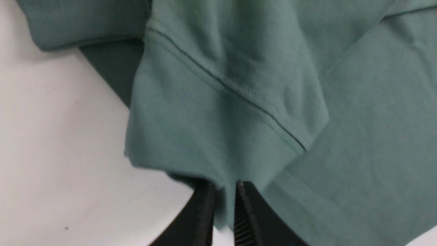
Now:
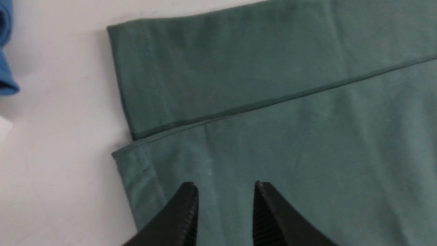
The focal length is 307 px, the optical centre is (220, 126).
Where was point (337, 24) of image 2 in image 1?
out of view
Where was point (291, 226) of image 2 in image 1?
on the gripper
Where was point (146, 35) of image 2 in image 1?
out of view
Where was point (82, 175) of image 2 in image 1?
out of view
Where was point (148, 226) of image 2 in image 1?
on the gripper
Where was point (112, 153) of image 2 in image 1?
out of view
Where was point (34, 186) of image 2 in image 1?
out of view
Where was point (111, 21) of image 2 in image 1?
out of view
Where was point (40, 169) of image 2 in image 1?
out of view
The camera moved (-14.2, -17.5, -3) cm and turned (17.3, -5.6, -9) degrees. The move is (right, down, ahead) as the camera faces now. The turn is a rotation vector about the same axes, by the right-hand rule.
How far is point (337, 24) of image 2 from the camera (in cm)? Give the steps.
Same point in image 1: out of view, so can't triangulate
Estimated depth ≈ 19.4 cm
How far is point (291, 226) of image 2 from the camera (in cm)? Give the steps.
Same point in image 1: it moves with the camera, so can't triangulate
Estimated depth ≈ 8.3 cm
